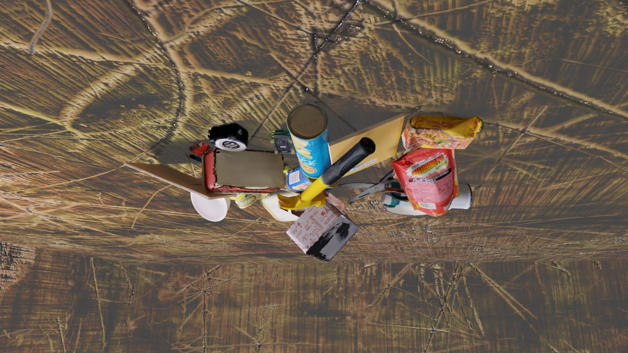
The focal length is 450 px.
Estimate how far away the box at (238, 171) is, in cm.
94.6
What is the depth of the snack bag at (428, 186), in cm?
96.3
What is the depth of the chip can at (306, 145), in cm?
83.9
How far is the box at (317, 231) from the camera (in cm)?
114.4
